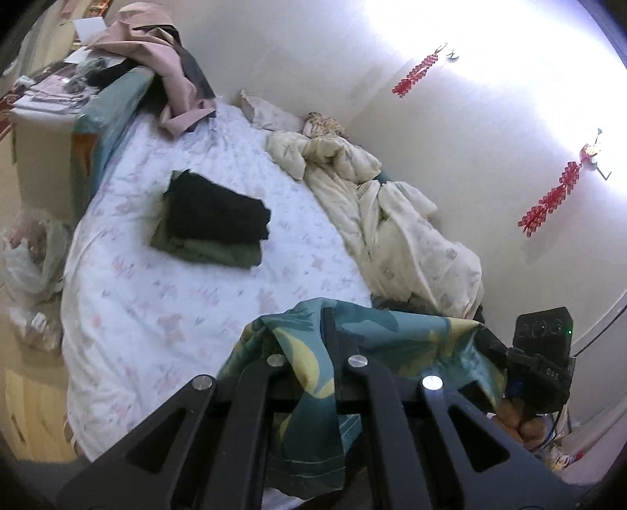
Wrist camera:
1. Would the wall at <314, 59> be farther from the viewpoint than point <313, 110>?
no
